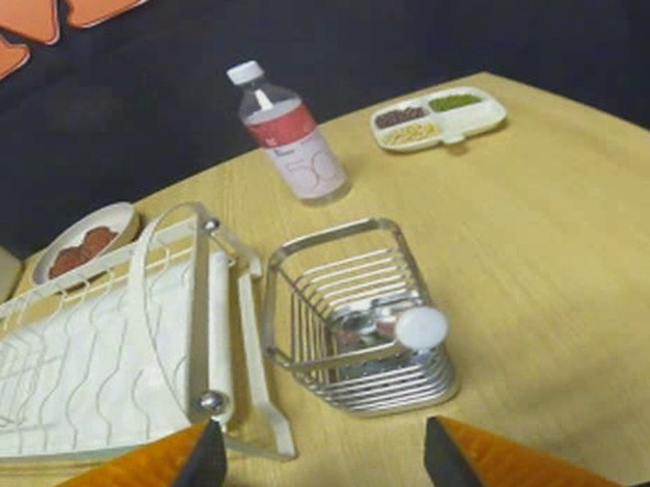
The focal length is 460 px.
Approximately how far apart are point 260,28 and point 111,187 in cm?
39.5

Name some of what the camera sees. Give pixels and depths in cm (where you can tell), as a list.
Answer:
- spoon (420, 327): 20.5 cm
- bottle (292, 132): 40.4 cm
- dish rack (82, 361): 39.9 cm
- wire basket (360, 317)
- divided tray (440, 118): 48.7 cm

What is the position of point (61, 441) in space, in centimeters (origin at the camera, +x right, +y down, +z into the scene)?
(-23.6, 20.0, 32.7)

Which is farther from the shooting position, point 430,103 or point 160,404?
point 430,103

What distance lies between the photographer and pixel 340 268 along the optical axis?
0.378 metres

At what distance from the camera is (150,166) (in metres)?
0.723

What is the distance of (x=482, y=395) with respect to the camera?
250 millimetres

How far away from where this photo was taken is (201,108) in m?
0.672

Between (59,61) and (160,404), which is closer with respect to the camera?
(160,404)

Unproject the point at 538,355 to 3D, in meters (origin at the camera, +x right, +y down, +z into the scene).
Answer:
(0.133, 0.077, 0.256)

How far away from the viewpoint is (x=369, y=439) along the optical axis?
0.250 meters

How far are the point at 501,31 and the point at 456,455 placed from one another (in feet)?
2.423

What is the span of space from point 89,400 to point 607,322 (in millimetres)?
424

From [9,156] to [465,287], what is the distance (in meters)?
0.767

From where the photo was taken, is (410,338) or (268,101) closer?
(410,338)

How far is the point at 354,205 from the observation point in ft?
1.471

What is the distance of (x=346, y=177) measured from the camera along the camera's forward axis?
1.520 feet

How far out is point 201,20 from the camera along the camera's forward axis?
1.907 feet
